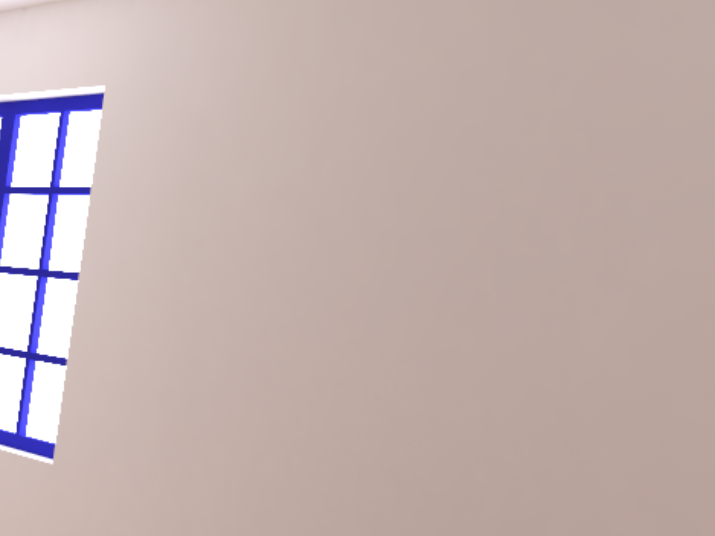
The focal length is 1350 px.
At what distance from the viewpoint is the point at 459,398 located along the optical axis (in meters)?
3.63

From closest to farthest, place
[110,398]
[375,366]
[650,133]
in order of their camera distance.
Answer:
[650,133]
[375,366]
[110,398]

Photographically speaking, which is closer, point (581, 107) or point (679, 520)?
point (679, 520)

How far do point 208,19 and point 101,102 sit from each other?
0.78 metres

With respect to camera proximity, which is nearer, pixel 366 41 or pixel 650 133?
pixel 650 133

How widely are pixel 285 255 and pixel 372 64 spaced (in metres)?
0.64

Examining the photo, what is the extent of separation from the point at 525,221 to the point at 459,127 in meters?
0.38

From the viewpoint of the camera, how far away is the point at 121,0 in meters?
5.09

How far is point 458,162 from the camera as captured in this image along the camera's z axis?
3.77 meters

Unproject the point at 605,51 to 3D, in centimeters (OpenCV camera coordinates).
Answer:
(62, -54, 346)

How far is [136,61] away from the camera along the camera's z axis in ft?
16.3

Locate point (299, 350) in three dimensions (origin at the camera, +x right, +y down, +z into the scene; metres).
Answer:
(-0.18, 0.25, 4.11)

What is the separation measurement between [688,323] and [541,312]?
1.40 feet

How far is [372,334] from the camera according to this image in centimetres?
390

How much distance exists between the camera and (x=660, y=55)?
132 inches

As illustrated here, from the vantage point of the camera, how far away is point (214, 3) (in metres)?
4.67

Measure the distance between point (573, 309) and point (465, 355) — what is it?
0.36m

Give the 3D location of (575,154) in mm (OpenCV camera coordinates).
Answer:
(554, -287, 3484)

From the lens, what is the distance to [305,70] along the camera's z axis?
428 centimetres

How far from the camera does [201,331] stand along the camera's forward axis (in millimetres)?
4465

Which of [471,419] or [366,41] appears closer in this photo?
[471,419]

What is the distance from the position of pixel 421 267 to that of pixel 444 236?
4.5 inches

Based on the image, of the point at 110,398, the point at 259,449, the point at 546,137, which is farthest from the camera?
the point at 110,398
